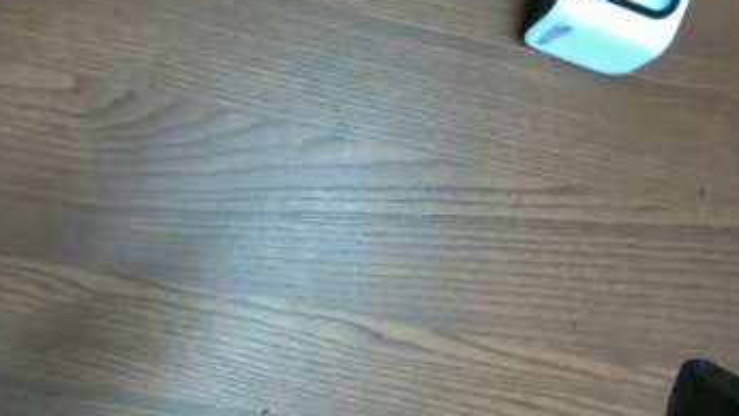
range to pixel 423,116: 20 in
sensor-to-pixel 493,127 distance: 21 in
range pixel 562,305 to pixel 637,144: 5 in
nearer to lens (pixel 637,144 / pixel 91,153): pixel 91,153
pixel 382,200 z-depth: 20 in
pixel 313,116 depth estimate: 19 in
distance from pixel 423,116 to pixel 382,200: 3 in
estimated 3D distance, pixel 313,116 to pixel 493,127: 5 in
